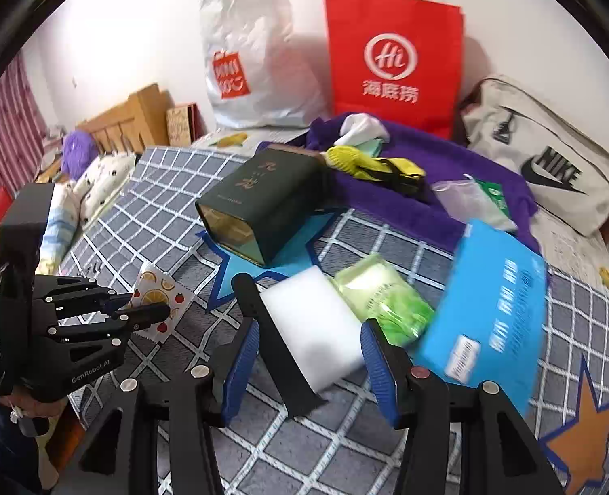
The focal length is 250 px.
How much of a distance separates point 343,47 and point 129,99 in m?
0.843

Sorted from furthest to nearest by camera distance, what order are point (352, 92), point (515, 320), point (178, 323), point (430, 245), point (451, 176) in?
point (352, 92)
point (451, 176)
point (430, 245)
point (178, 323)
point (515, 320)

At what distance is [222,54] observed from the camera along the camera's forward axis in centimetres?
33.1

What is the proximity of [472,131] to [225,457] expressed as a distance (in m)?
0.541

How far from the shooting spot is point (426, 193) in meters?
0.281

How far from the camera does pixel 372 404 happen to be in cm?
14.3

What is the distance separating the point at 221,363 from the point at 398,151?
38.8cm

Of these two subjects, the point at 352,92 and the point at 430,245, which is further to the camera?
the point at 352,92

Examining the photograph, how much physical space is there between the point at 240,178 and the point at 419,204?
175 mm

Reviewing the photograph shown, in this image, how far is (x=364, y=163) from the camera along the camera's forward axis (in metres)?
0.223

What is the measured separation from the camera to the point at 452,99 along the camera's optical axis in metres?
0.297

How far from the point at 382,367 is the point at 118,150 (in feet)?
5.208

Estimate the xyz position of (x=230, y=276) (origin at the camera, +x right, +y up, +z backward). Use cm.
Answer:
(-7.1, -2.8, -23.2)

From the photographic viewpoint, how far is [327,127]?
37.3cm

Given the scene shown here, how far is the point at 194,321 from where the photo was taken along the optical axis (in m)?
0.199

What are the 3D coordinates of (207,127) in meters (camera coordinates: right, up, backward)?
(-0.346, 0.432, -0.771)

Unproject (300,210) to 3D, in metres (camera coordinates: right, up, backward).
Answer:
(-0.004, 0.037, -0.246)

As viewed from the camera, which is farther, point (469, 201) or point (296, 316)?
point (469, 201)

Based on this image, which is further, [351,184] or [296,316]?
[351,184]

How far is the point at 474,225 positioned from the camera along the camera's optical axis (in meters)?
0.174

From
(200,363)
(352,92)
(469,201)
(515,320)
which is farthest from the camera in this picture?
(352,92)

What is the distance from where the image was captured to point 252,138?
44.1 centimetres

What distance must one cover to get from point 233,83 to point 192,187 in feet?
0.724
